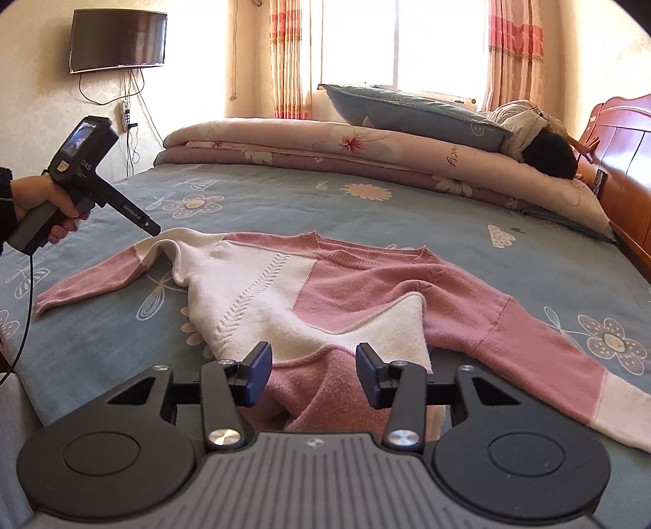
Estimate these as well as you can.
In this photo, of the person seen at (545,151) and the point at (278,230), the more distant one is the person seen at (545,151).
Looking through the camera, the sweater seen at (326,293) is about 16 in away.
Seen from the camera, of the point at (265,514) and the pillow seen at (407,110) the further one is the pillow seen at (407,110).
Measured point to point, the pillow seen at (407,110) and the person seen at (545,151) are 20 in apart.
